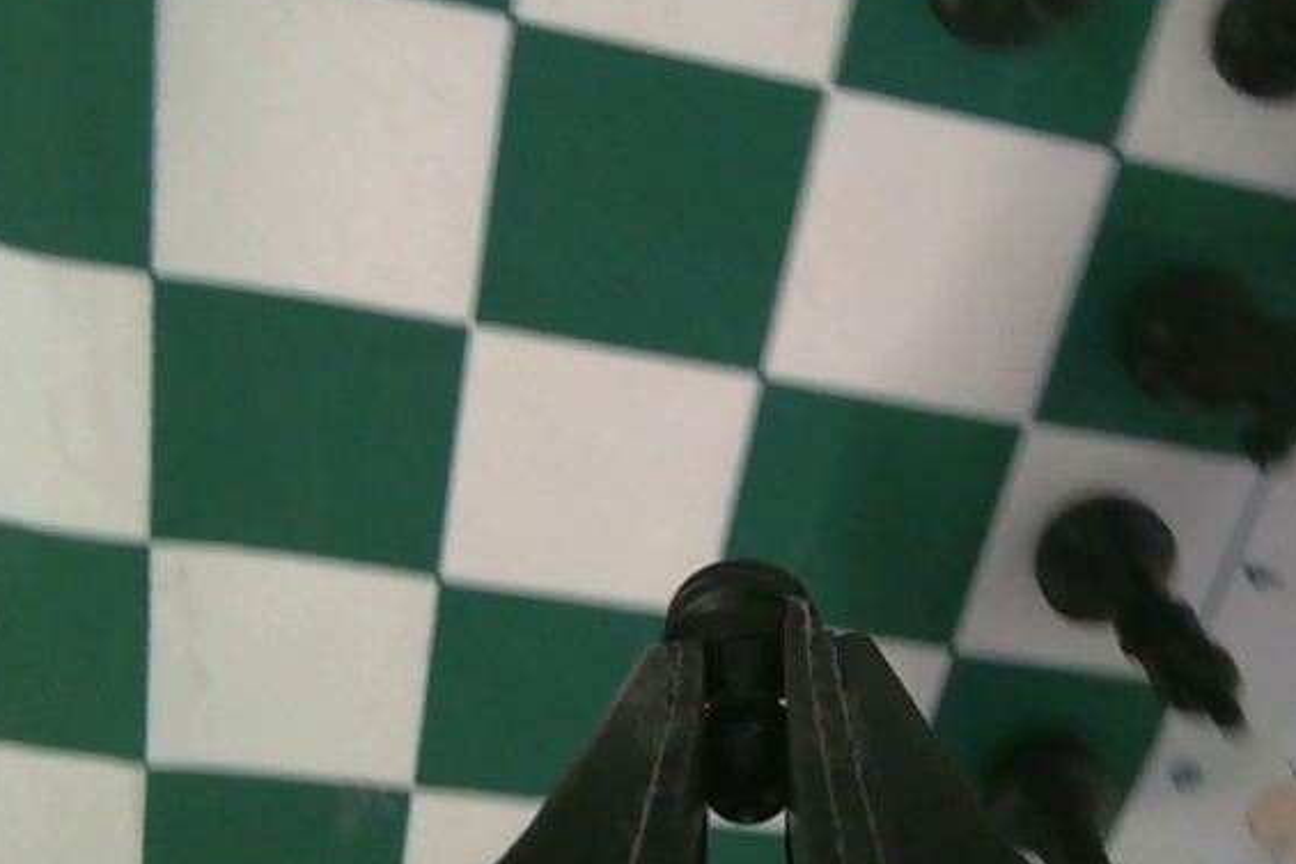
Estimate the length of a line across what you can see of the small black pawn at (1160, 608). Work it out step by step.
Actual span ~ 3.1 cm
Endpoints: (1053, 518), (1240, 674)
Apparent span = sqrt((1240 - 1053)**2 + (674 - 518)**2) = 244 px
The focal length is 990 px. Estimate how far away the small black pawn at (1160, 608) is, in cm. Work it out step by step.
Distance = focal length * actual span / apparent span = 990 * 3.1 / 244 = 12.6 cm
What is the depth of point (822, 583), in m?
0.139
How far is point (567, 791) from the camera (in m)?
0.064
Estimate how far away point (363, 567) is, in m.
0.132
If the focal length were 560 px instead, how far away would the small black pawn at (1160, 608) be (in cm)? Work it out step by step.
Distance = focal length * actual span / apparent span = 560 * 3.1 / 244 = 7.1 cm
